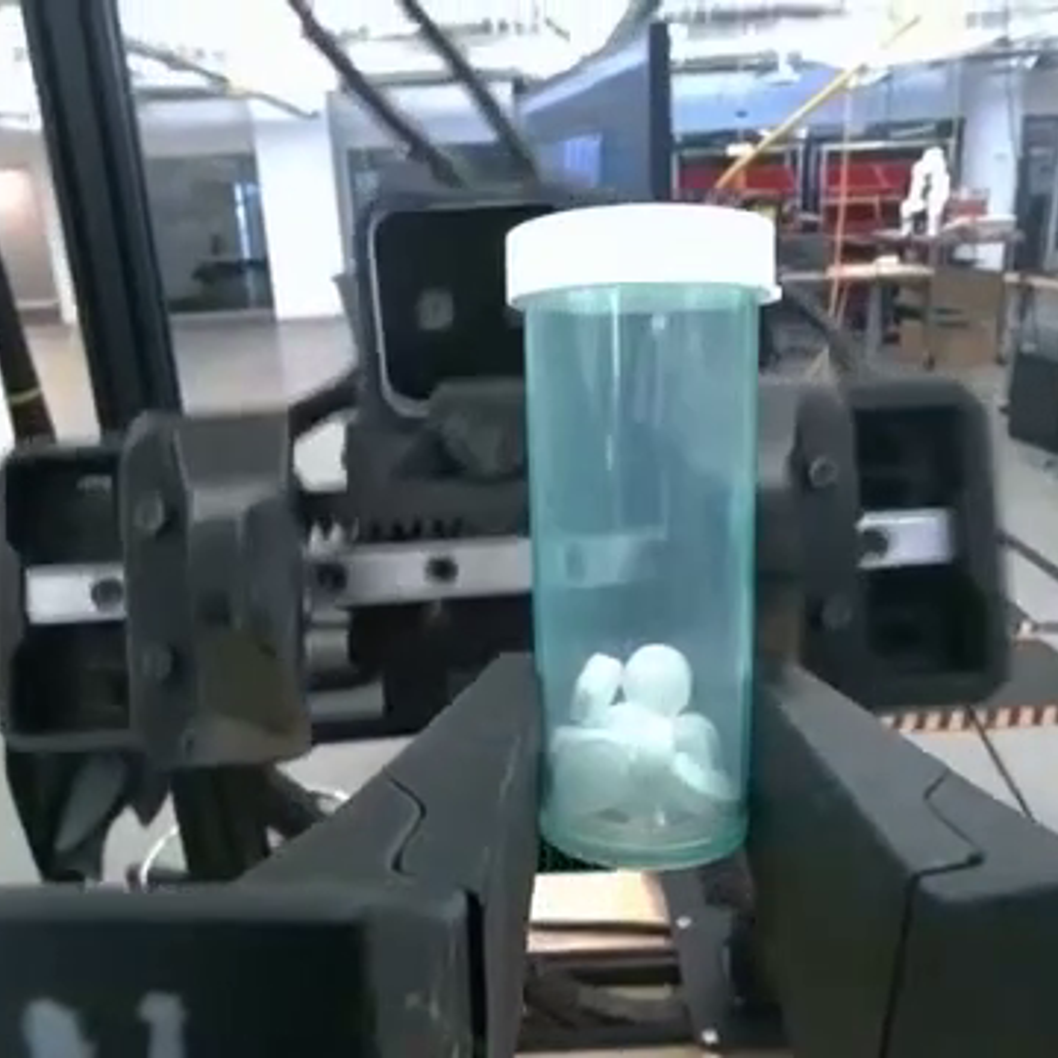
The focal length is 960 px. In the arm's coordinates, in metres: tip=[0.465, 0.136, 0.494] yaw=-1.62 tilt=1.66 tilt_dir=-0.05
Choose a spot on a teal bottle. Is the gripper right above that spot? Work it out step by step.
Teal bottle: at (642, 530)
Where the gripper would land: (625, 697)
Error right in the picture ≈ 0.001 m
Error up in the picture ≈ -0.009 m (measured parallel to the ground, though from here the point appears above the landing spot)
Picture right, in the arm's axes = (cos(yaw), sin(yaw)) = (cos(-1.62), sin(-1.62)) = (-0.049, -0.999)
Picture up, in the arm's axes = (-sin(yaw), cos(yaw)) = (0.999, -0.049)
Move = error right × picture right + error up × picture up = 0.001 × (-0.049, -0.999) + (-0.009) × (0.999, -0.049) = (-0.009, -0.001) m
New position = tip + move = (0.465, 0.136) + (-0.009, -0.001) = (0.456, 0.135) m
Length of the move = √((-0.009)² + (-0.001)²) = 0.009 m
Lined up (within 0.02 m)? 0.009 < 0.02, so yes
